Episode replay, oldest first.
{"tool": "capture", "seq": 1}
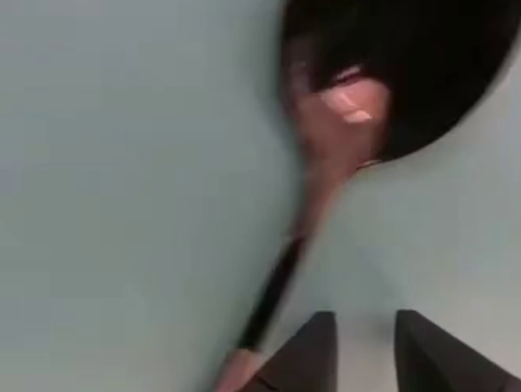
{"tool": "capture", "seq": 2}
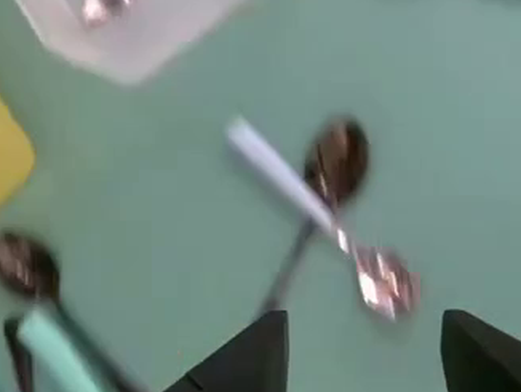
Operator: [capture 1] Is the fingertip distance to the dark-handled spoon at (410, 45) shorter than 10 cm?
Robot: yes
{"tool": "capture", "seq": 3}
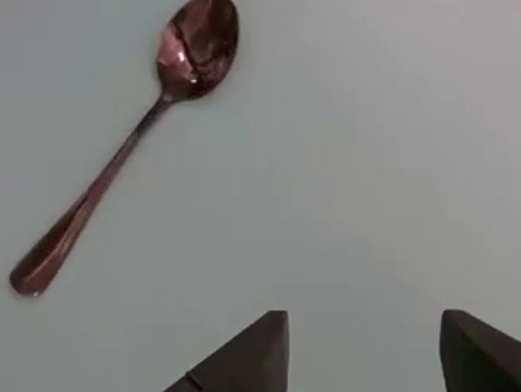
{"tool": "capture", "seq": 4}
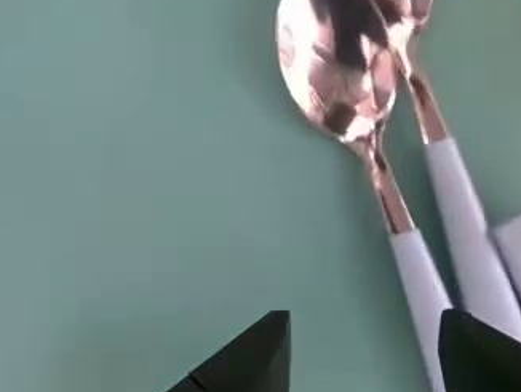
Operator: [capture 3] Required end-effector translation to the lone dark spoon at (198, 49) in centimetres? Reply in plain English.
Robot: I'd say 7.7 cm to the left, 5.9 cm up and 18.9 cm forward.
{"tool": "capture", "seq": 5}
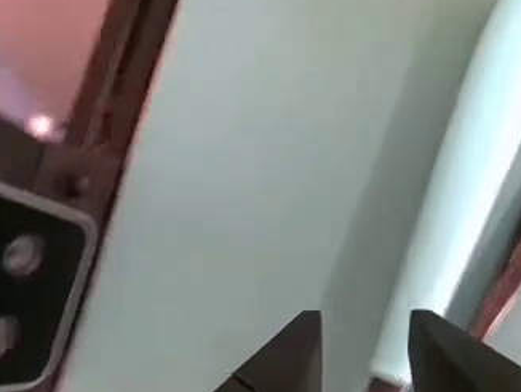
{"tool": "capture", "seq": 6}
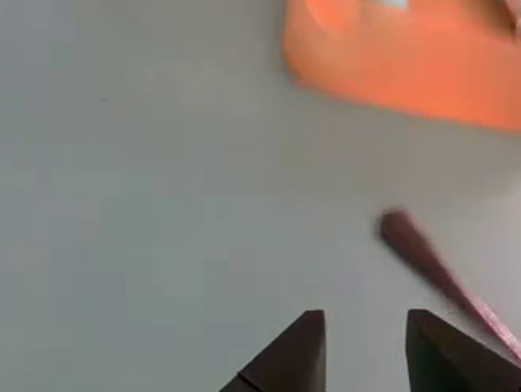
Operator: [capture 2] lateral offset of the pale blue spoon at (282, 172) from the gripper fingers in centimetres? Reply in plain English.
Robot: Probably 3.9 cm to the left.
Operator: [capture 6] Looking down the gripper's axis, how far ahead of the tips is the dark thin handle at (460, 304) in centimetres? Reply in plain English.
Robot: 11.1 cm or so.
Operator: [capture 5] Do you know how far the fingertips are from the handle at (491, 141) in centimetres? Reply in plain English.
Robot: That's about 5.6 cm.
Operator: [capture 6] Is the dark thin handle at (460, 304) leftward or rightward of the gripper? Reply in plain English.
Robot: Right!
